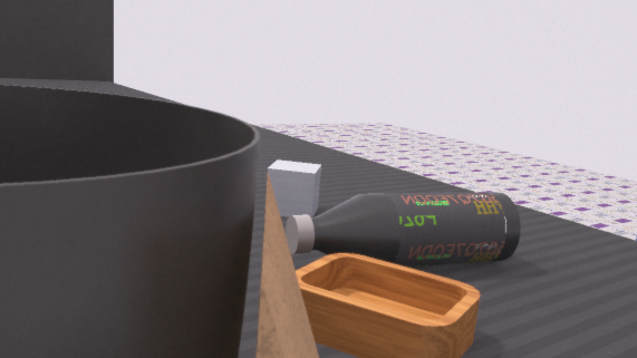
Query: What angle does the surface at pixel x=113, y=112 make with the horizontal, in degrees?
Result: 90°
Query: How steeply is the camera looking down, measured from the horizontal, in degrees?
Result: 12°
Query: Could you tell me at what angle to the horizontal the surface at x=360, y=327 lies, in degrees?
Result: 90°
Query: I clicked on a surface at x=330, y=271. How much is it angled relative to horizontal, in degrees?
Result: 90°
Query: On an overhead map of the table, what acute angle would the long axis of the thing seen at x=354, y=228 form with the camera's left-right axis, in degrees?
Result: 21°
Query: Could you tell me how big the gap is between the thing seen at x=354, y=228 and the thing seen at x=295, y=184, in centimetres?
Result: 11 centimeters
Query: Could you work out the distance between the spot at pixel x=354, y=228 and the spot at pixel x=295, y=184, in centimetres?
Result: 17 centimeters
